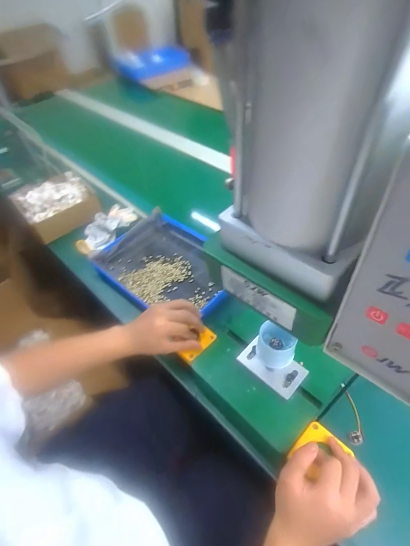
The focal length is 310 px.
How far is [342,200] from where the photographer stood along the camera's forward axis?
194 mm

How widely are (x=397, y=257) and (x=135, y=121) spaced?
145.0 cm

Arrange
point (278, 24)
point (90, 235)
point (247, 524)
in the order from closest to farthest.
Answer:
point (278, 24) → point (247, 524) → point (90, 235)

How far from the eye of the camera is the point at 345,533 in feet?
1.205

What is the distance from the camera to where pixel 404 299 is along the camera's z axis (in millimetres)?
181

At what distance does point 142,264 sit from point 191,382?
0.322 metres

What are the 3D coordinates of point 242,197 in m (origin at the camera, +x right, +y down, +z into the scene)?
(0.031, -0.062, 0.252)

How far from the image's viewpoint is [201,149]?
131.7 cm

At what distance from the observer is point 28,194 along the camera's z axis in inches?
33.73

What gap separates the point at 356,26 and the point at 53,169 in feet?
3.968

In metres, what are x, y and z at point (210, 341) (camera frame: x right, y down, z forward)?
(0.010, 0.123, 0.545)

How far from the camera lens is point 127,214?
2.930 ft

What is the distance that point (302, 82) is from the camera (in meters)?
0.169

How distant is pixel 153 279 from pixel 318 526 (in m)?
0.519

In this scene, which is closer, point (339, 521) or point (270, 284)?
point (270, 284)

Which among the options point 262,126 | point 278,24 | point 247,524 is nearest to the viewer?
point 278,24

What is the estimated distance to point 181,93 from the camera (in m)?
1.665

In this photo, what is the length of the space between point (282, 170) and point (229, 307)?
0.442 meters

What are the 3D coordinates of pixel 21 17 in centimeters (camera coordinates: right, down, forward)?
(-48.6, -67.7, 81.1)

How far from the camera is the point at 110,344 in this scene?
1.730ft

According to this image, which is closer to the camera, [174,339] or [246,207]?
[246,207]

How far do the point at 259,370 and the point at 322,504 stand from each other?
0.598 feet
